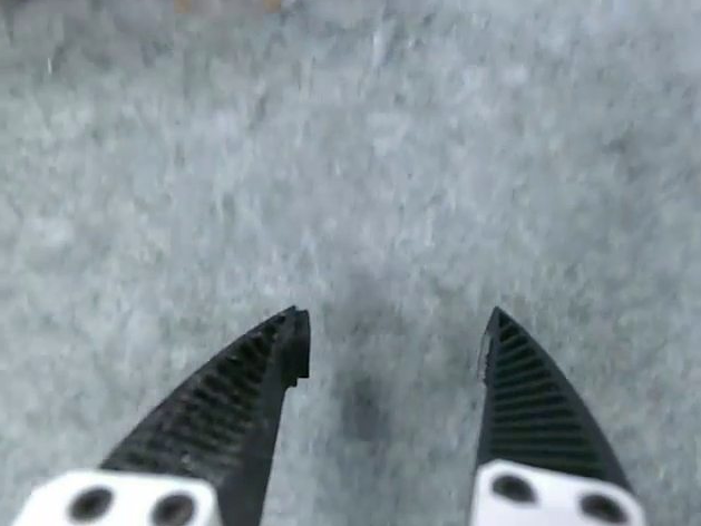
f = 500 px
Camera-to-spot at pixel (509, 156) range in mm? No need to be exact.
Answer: Its depth is about 154 mm.
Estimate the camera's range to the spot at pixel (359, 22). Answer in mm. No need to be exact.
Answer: Around 158 mm.
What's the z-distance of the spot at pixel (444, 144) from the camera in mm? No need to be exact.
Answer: 154 mm.
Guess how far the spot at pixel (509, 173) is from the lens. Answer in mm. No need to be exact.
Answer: Estimated at 153 mm.
